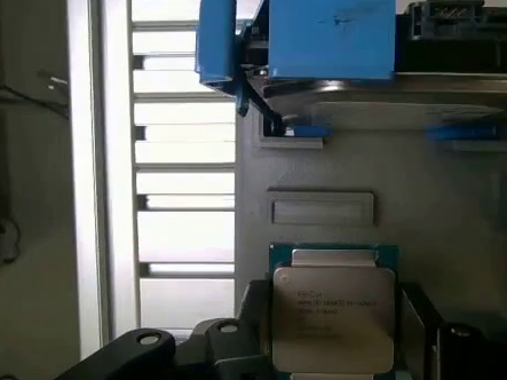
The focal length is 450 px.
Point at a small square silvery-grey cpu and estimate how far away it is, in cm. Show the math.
Position in the image: (333, 314)
Edge pixels: (333, 267), (333, 373)
Size in the image = 373 - 267 = 106 px
Real size ~ 3.3 cm
Depth = focal length * real size / size in the image = 450 * 3.3 / 106 = 14.0 cm
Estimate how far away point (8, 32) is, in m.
1.06
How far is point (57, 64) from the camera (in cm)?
105.3
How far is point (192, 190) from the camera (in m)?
0.26
